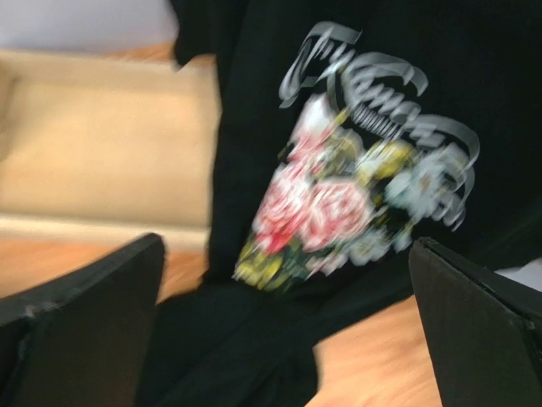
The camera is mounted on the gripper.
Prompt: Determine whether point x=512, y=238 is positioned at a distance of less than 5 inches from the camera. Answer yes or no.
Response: No.

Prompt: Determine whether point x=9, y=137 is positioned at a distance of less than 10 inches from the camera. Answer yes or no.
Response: No.

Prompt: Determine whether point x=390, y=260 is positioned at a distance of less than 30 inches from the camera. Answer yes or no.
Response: Yes.

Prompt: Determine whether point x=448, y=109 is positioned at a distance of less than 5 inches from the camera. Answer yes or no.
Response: No.

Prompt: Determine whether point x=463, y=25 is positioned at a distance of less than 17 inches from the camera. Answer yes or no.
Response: Yes.

